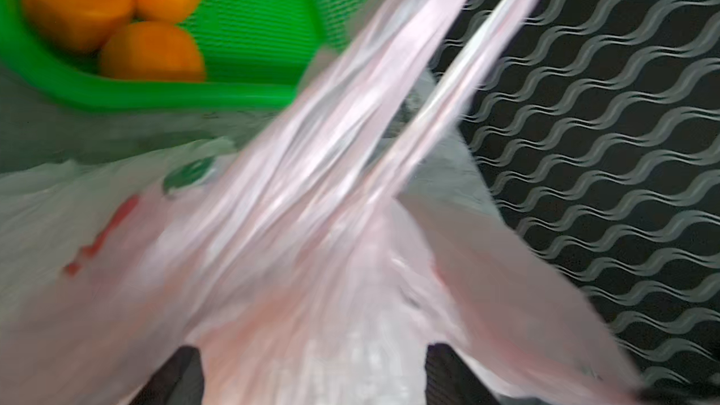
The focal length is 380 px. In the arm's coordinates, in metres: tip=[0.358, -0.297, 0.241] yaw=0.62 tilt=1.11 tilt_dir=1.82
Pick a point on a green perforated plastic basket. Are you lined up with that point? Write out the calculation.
Green perforated plastic basket: pixel (261, 31)
Where the gripper would land if lowered straight down: (119, 380)
Error right in the picture ≈ 0.075 m
Error up in the picture ≈ 0.341 m
Picture right, in the arm's axes = (cos(yaw), sin(yaw)) = (cos(0.62), sin(0.62)) = (0.814, 0.581)
Picture up, in the arm's axes = (-sin(yaw), cos(yaw)) = (-0.581, 0.814)
Move = error right × picture right + error up × picture up = 0.075 × (0.814, 0.581) + 0.341 × (-0.581, 0.814) = (-0.137, 0.321) m
Goal = tip + move = (0.358, -0.297) + (-0.137, 0.321) = (0.221, 0.024) m
Distance to move = √((-0.137)² + 0.321²) = 0.349 m
Lined up (within 0.02 m)? 0.349 ≥ 0.02, so no
